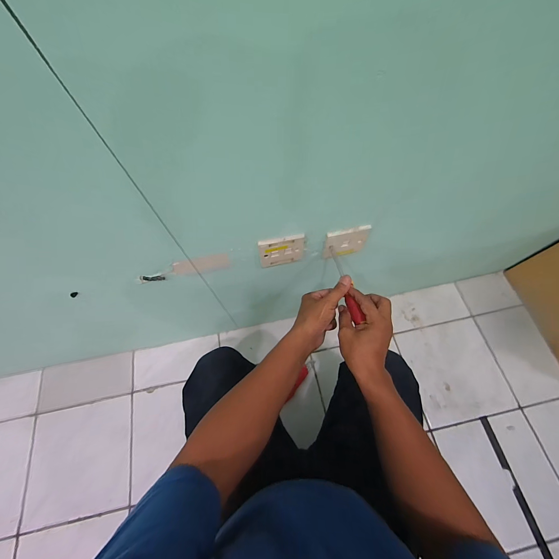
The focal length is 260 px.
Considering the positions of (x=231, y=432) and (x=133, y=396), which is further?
(x=133, y=396)

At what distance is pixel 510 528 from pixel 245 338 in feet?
3.036

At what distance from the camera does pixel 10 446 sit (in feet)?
2.615

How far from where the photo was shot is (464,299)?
97.0 cm

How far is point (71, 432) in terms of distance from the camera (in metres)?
0.846

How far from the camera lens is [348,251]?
0.533 m

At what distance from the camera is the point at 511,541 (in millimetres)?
703

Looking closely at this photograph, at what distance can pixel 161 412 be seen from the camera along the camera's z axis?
82.4cm

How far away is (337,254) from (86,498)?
102.4 cm

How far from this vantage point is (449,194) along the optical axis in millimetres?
953

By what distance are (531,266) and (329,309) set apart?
3.790 feet

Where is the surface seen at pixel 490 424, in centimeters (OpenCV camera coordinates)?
(66.6, 45.6, 81.0)

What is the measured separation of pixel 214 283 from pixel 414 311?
0.766 m

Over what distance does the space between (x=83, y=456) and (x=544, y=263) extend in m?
1.786

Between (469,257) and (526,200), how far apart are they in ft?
0.798

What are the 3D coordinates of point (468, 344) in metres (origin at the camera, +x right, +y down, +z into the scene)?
(0.670, 0.229, 0.911)

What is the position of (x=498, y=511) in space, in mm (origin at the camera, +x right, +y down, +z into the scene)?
(622, 661, 730)

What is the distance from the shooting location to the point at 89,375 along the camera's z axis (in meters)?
0.913

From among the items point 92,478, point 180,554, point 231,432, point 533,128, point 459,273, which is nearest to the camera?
point 180,554

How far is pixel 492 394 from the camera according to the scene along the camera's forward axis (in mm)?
839

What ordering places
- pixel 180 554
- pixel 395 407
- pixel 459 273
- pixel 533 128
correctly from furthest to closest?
1. pixel 459 273
2. pixel 533 128
3. pixel 395 407
4. pixel 180 554

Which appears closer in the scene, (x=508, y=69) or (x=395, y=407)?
(x=395, y=407)

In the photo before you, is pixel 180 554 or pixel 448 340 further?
pixel 448 340
